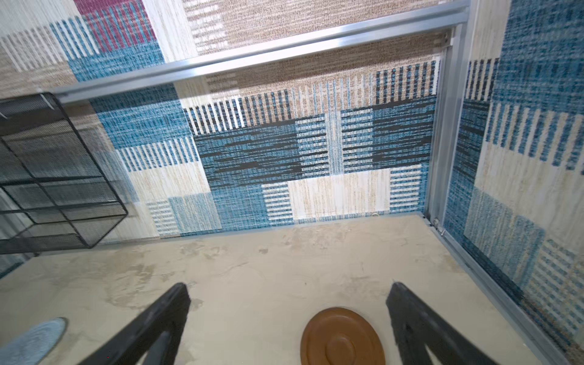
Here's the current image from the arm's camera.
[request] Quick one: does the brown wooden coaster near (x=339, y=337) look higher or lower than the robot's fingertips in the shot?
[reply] Lower.
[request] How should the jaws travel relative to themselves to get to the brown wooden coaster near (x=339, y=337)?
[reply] 7.5 cm right, 23.1 cm down, 10.3 cm forward.
